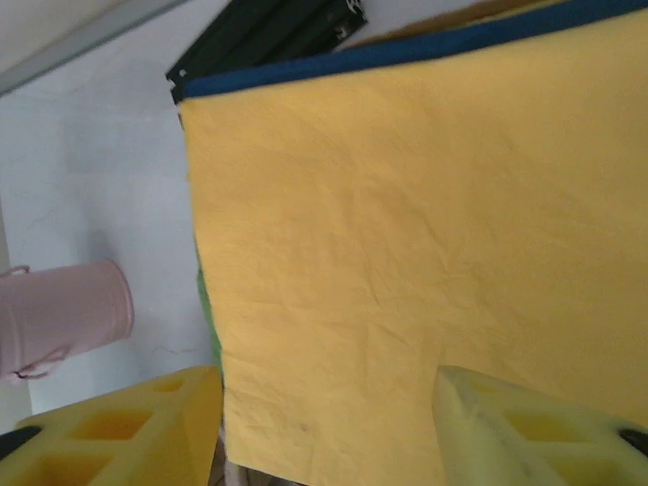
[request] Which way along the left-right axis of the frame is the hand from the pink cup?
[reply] right
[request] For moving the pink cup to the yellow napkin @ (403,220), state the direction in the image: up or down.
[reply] up
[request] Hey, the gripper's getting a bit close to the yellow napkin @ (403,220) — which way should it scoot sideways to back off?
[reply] left
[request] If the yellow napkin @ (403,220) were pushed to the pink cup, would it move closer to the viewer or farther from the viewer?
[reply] farther
